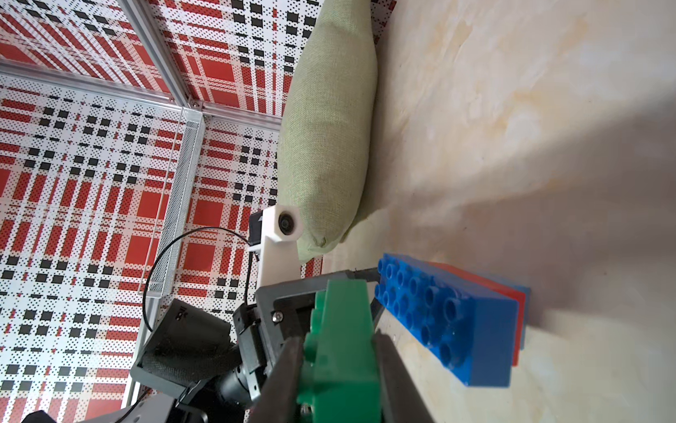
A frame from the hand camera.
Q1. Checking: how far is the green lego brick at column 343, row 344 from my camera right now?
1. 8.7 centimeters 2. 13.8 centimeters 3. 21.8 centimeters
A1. 1

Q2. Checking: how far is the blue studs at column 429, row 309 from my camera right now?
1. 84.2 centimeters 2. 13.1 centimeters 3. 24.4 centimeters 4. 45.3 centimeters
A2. 2

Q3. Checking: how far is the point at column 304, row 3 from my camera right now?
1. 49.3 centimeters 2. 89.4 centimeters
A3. 1

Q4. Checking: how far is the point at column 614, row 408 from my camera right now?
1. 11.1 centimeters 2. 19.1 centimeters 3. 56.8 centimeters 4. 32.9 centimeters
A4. 1

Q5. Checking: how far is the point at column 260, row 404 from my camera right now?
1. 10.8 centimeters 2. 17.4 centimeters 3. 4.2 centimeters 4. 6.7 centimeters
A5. 4

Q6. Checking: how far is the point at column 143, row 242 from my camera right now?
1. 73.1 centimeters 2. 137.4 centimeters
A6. 1

